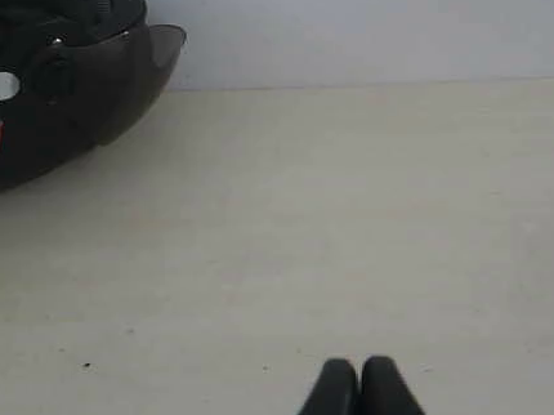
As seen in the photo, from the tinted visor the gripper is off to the right.
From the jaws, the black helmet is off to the left as seen in the photo.
